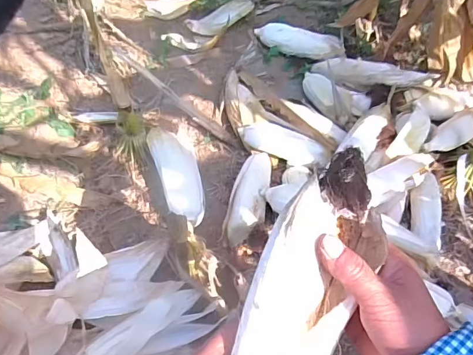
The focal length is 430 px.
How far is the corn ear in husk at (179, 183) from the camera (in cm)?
83.3
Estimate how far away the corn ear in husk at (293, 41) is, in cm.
102.9
